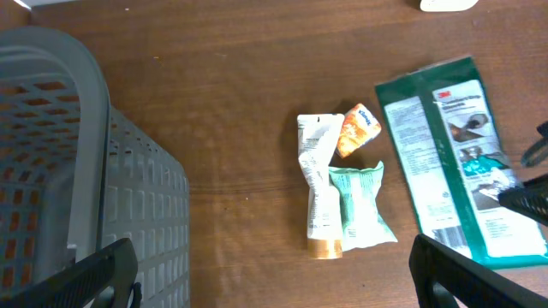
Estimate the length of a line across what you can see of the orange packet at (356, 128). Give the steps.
True size ≈ 6.9 cm
Endpoints: (337, 143), (372, 116)
Apparent size = sqrt((372 - 337)^2 + (143 - 116)^2) = 44 px
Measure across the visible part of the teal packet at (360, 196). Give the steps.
True size ≈ 10.5 cm
Endpoints: (356, 169), (370, 246)
Apparent size = sqrt((370 - 356)^2 + (246 - 169)^2) = 78 px
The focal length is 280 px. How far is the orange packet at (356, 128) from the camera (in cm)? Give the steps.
Distance from the camera = focal length * true size / apparent size = 280 * 6.9 / 44 = 43.9 cm
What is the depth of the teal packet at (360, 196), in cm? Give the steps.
Distance from the camera = focal length * true size / apparent size = 280 * 10.5 / 78 = 37.7 cm
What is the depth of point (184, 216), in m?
0.412
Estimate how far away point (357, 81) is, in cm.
46.3
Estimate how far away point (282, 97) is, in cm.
46.8
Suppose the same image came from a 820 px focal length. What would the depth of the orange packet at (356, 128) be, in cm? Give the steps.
Distance from the camera = focal length * true size / apparent size = 820 * 6.9 / 44 = 128.6 cm
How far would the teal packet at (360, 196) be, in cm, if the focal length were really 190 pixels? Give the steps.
Distance from the camera = focal length * true size / apparent size = 190 * 10.5 / 78 = 25.6 cm
